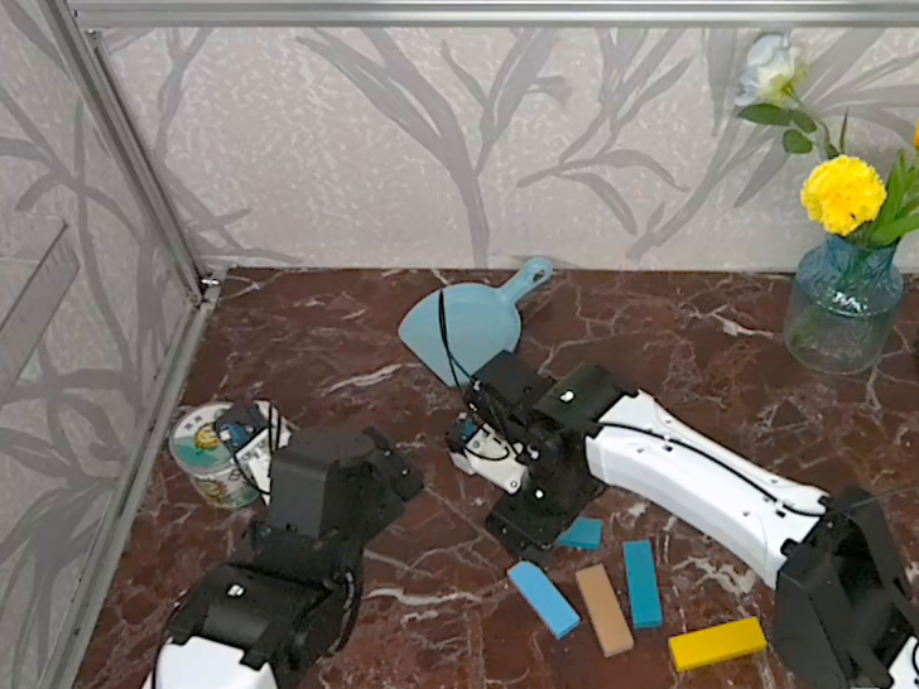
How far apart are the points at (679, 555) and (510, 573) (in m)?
0.178
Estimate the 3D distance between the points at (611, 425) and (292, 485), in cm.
23.3
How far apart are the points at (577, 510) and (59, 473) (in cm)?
56.9
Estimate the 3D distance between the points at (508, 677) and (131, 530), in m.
0.449
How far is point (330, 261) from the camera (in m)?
1.260
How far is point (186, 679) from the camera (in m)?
0.514
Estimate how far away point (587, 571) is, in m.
0.959
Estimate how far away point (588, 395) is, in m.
0.720
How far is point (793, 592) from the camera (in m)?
0.595
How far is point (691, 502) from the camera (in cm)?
66.1
